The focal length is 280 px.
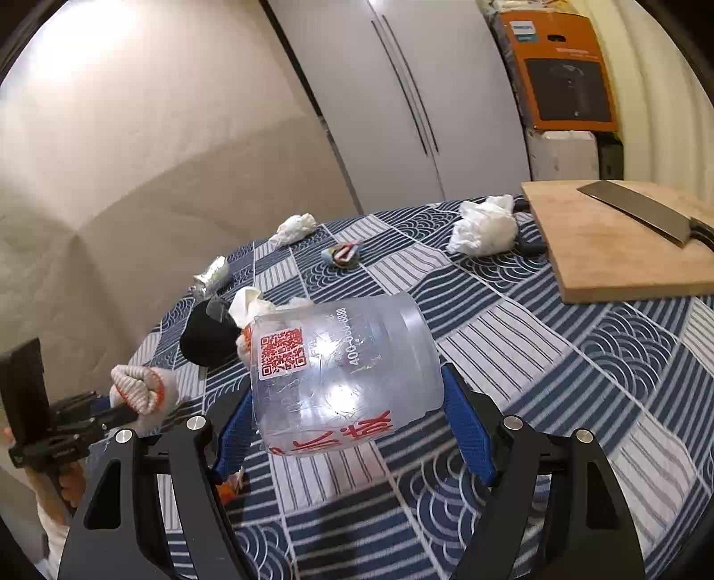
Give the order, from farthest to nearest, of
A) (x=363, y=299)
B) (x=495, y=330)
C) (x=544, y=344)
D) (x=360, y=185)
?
(x=360, y=185) → (x=495, y=330) → (x=544, y=344) → (x=363, y=299)

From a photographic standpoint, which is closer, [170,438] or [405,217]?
[170,438]

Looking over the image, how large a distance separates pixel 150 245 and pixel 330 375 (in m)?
0.543

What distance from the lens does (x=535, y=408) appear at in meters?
0.133

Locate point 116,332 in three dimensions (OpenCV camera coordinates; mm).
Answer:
(-446, 64, 387)

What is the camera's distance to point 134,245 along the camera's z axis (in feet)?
1.362

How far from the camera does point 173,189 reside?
1.585ft

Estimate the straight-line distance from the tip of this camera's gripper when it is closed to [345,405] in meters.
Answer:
0.031

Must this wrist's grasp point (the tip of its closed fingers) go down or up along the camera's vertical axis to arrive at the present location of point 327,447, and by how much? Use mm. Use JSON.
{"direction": "down", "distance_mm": 24}

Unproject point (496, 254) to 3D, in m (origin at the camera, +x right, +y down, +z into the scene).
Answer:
(0.155, -0.047, 0.261)

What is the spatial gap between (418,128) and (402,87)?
0.785 ft

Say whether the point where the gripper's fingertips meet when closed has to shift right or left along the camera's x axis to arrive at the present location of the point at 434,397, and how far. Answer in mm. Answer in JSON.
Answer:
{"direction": "right", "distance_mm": 34}

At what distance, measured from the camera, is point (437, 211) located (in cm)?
39.5

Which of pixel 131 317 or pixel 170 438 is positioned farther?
pixel 131 317

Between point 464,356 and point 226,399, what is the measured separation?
0.533 ft

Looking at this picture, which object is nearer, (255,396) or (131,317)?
(255,396)

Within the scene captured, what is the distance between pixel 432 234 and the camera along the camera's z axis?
1.117 feet

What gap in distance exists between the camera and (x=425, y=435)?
15.4cm

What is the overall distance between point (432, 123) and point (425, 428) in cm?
145.2

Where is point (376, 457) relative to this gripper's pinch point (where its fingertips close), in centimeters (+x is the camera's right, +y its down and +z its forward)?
(1.6, 6.4, 2.4)

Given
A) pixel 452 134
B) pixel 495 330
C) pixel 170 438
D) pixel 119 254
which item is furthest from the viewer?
pixel 452 134

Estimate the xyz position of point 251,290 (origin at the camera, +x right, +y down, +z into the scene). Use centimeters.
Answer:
(-11.1, -1.0, 30.2)

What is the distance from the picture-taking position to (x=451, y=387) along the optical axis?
99 mm

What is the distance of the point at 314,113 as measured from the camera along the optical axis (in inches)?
48.93

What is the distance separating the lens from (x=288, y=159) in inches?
32.65

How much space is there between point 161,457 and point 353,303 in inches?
3.87

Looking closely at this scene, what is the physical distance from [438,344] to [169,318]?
0.499 m
